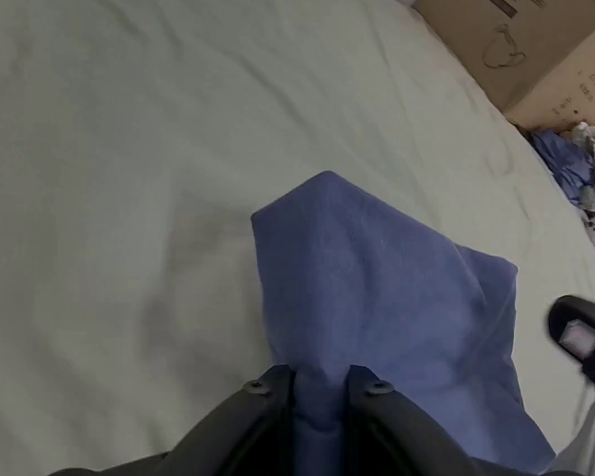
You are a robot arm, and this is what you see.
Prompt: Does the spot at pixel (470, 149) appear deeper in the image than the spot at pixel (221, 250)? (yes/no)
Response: Yes

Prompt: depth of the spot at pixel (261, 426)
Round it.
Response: 3 inches

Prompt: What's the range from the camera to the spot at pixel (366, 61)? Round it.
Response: 16 inches

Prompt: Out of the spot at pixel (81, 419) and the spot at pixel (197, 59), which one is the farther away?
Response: The spot at pixel (197, 59)

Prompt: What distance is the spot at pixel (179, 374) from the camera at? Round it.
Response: 6 inches

